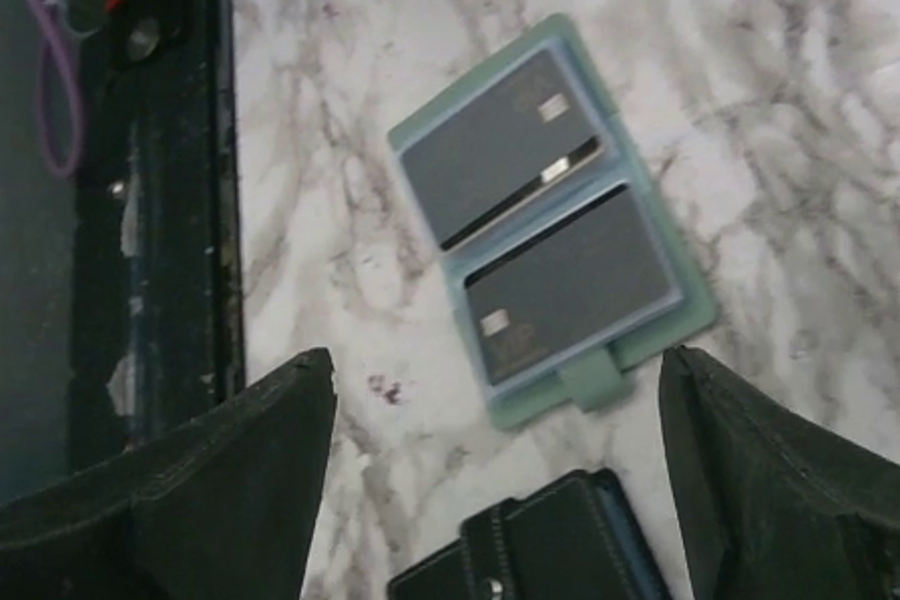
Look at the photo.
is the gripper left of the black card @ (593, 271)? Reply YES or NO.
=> YES.
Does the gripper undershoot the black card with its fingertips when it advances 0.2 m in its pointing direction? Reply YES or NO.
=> NO.
